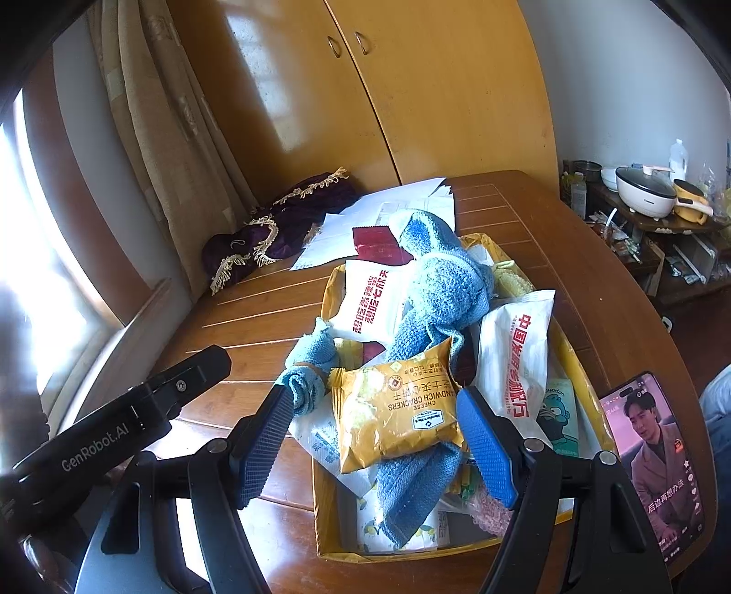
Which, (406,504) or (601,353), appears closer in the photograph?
(406,504)

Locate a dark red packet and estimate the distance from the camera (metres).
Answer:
(378, 244), 0.268 metres

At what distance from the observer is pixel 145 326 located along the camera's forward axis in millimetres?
424

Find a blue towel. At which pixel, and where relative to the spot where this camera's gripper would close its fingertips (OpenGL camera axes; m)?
[438, 283], offset (0.041, 0.057, -0.050)

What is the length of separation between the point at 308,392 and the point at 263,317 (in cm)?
27.2

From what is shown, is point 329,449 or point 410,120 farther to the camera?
point 410,120

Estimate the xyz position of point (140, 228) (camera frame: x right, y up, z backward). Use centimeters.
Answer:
(-50.9, 18.8, -43.6)

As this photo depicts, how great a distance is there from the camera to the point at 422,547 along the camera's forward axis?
112 mm

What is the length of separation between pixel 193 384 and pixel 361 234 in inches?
8.69

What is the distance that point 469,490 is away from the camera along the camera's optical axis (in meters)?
0.129

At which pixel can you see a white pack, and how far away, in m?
(370, 301), 0.215 m

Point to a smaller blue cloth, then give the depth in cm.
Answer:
[306,365], 17.8 cm

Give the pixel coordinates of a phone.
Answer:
(654, 461)

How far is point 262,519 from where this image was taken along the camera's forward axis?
0.577ft

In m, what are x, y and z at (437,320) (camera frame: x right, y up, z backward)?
(0.042, -0.003, -0.178)

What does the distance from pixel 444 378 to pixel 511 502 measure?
8.0cm

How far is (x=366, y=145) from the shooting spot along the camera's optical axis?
1.961ft

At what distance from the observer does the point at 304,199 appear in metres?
0.603

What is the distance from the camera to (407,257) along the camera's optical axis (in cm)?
25.1

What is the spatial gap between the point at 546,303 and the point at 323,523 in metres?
0.202

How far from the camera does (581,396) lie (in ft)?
0.492

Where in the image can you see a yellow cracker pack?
(398, 406)

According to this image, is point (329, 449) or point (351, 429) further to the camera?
point (329, 449)
